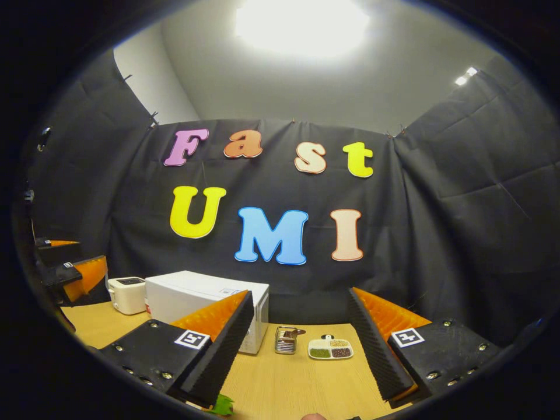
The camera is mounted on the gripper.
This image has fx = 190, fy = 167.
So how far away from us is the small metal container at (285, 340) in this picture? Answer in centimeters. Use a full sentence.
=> In camera coordinates, the small metal container at (285, 340) has a depth of 45.7 centimeters.
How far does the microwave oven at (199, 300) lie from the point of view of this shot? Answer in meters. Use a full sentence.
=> The range from the camera to the microwave oven at (199, 300) is 0.466 meters.
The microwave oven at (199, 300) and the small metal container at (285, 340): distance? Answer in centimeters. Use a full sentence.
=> A string stretched from the microwave oven at (199, 300) to the small metal container at (285, 340) would measure 30.1 centimeters.
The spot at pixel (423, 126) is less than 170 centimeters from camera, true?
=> yep
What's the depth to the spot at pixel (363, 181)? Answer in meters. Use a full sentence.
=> The z-distance from the camera to the spot at pixel (363, 181) is 0.988 meters.
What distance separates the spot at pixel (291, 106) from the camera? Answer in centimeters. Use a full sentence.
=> The depth of the spot at pixel (291, 106) is 208.2 centimeters.
